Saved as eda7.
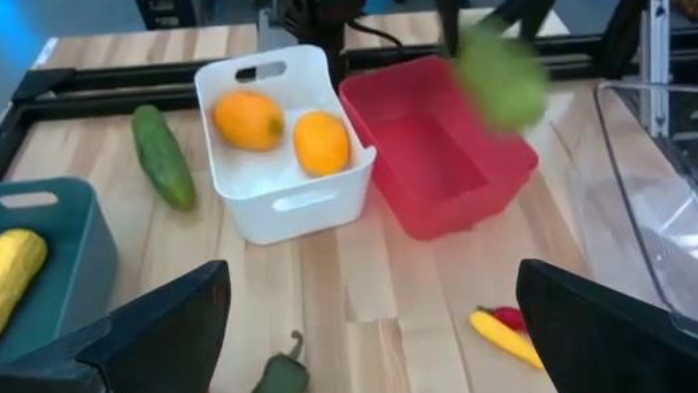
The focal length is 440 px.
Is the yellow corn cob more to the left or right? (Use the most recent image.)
Left.
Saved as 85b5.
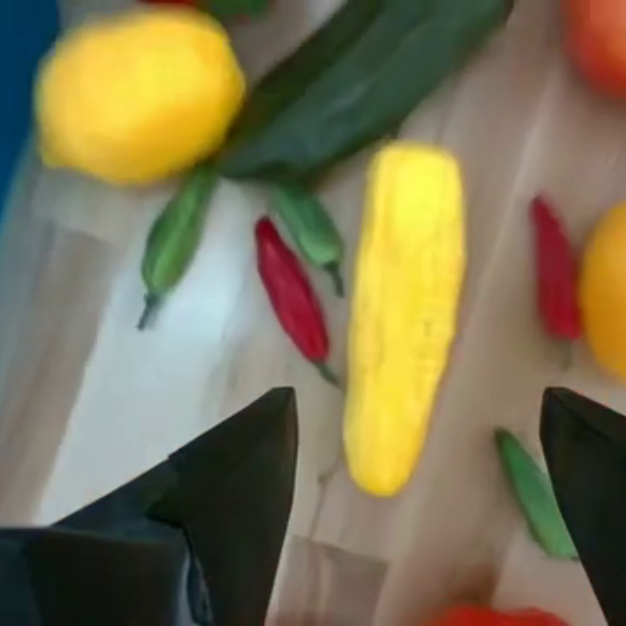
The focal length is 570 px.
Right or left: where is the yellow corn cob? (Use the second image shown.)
Right.
